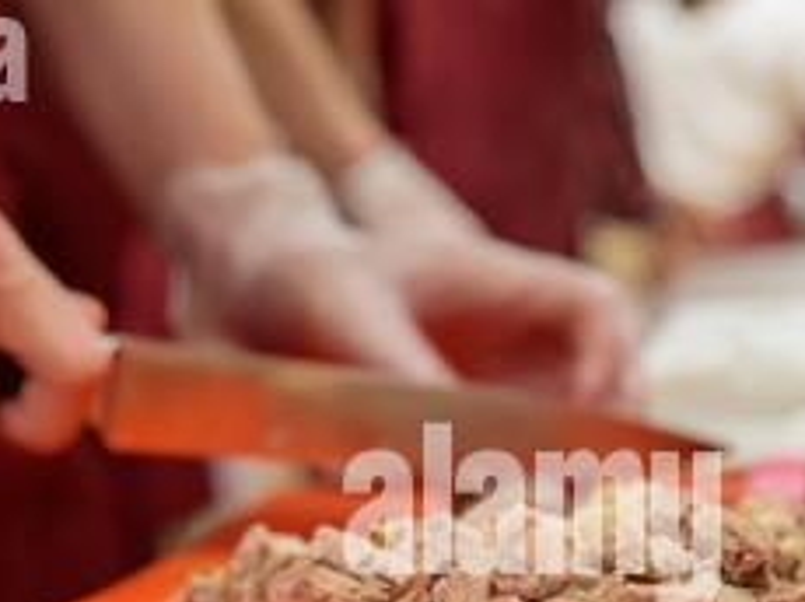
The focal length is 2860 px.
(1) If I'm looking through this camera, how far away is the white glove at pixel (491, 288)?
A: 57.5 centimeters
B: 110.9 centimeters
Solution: B
